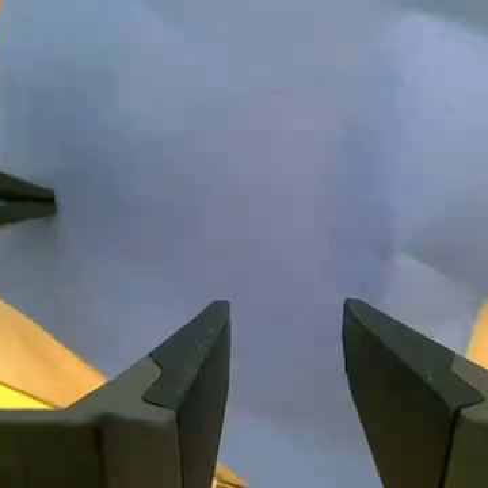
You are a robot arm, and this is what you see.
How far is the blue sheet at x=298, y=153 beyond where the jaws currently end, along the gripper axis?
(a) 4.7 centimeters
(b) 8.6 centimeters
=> b
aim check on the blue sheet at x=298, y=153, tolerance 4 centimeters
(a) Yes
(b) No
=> a
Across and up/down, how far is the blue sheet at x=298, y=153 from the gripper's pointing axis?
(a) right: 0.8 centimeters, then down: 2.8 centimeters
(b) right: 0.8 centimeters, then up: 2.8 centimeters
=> b
